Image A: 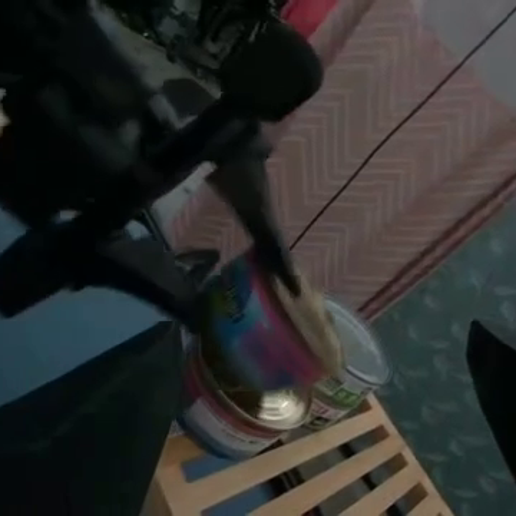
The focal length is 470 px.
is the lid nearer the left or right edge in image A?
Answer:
right
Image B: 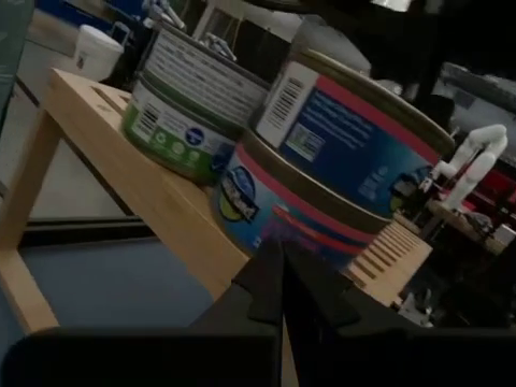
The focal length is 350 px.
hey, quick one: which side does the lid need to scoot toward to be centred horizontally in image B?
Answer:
right
